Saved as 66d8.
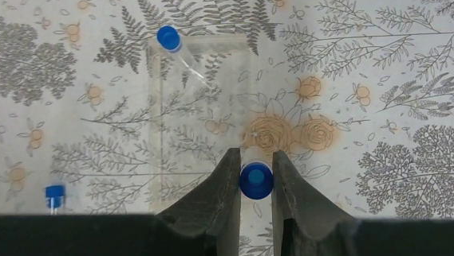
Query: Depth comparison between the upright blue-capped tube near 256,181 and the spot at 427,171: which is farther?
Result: The spot at 427,171.
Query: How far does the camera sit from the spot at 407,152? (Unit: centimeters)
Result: 27.0cm.
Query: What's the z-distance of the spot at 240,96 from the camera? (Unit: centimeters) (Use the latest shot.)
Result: 28.9cm.
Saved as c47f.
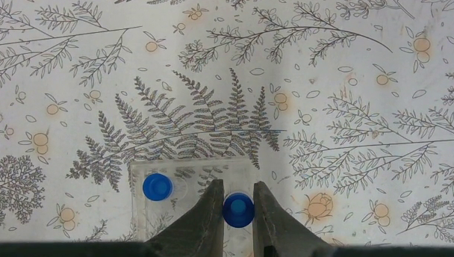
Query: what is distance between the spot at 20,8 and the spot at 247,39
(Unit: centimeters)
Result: 18.0cm.
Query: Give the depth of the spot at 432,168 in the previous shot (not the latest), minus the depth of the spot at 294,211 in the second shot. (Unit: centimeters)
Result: 4.0cm.
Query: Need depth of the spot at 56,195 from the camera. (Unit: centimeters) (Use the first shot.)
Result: 29.4cm.
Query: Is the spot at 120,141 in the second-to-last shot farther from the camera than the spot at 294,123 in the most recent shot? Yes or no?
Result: Yes.
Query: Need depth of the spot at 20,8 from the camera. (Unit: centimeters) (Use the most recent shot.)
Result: 26.5cm.
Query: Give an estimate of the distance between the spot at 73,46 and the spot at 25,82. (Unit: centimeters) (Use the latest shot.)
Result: 4.5cm.
